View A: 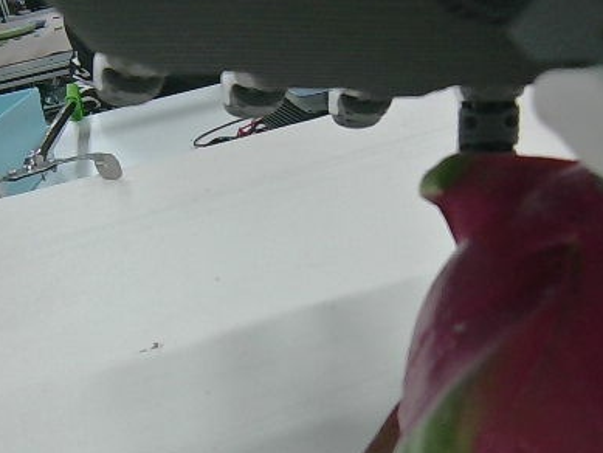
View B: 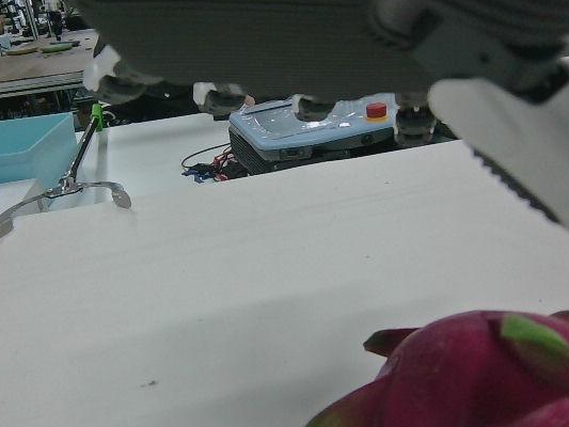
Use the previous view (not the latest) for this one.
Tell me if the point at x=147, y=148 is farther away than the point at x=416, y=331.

Yes.

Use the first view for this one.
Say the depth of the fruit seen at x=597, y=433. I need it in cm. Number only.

9.8

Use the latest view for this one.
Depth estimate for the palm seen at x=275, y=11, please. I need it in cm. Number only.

8.0

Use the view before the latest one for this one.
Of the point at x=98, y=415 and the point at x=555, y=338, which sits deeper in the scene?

point at x=98, y=415

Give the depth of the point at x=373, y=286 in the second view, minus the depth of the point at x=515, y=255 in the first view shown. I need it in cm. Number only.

26.4

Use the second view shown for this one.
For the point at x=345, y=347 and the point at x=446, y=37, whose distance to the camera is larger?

point at x=345, y=347

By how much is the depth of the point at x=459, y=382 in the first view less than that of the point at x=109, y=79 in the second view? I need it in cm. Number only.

6.3

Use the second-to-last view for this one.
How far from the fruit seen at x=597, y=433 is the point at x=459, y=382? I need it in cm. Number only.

2.0

